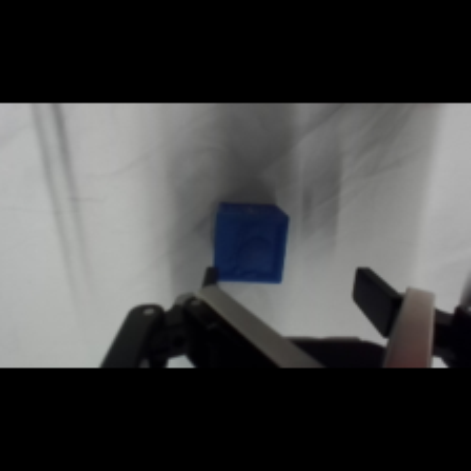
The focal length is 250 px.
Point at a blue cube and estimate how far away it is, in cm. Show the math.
Location: (251, 242)
Edge pixels: (216, 241), (285, 245)
Size in pixels = sqrt((285 - 216)^2 + (245 - 241)^2) = 69 px
Actual size: about 5.4 cm
Depth = focal length * actual size / size in pixels = 250 * 5.4 / 69 = 19.6 cm
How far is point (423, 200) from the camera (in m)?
0.241
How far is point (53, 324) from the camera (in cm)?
26.1
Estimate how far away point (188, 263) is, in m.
0.249
